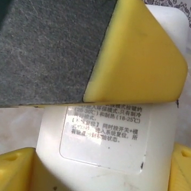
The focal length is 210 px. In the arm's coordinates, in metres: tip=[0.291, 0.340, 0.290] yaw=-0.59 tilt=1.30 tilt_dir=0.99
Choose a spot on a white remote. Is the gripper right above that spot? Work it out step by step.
White remote: at (107, 134)
Going straight down, the gripper lands at: (94, 156)
Error right in the picture ≈ 0.005 m
Error up in the picture ≈ -0.004 m
Picture right, in the arm's axes = (cos(yaw), sin(yaw)) = (cos(-0.59), sin(-0.59)) = (0.831, -0.556)
Picture up, in the arm's axes = (-sin(yaw), cos(yaw)) = (0.556, 0.831)
Move = error right × picture right + error up × picture up = 0.005 × (0.831, -0.556) + (-0.004) × (0.556, 0.831) = (0.002, -0.006) m
New position = tip + move = (0.291, 0.340) + (0.002, -0.006) = (0.293, 0.334) m
Distance to move = √(0.002² + (-0.006)²) = 0.006 m
Lined up (within 0.02 m)? 0.006 < 0.02, so yes
